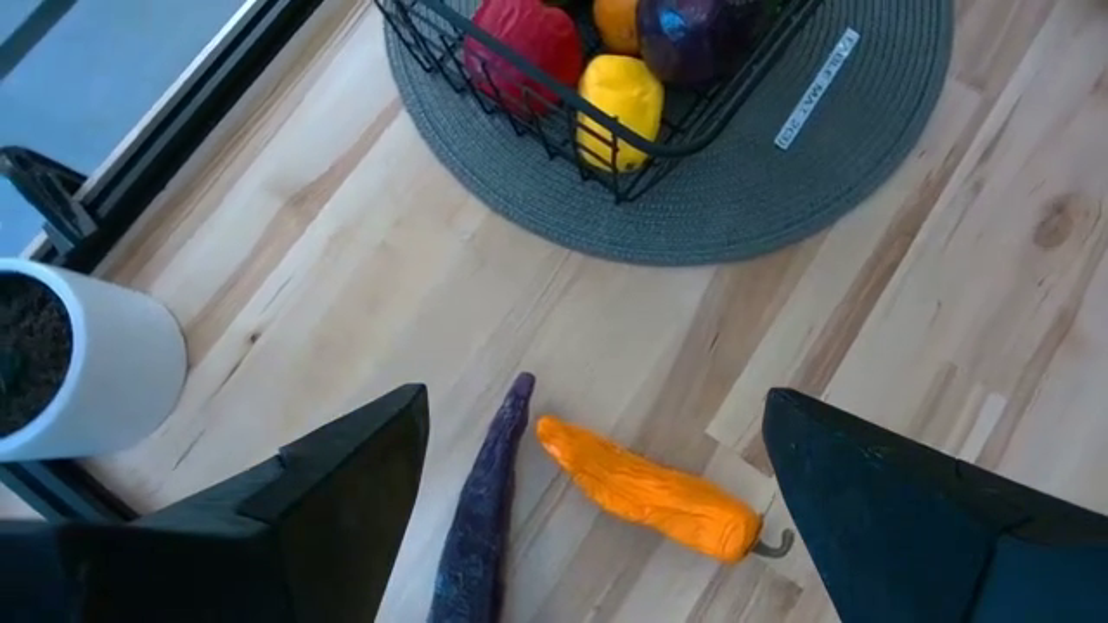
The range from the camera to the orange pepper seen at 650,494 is eleven inches.
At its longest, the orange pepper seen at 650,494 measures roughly six inches.
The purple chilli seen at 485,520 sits eleven inches from the camera.
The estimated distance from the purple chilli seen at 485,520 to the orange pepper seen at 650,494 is three inches.
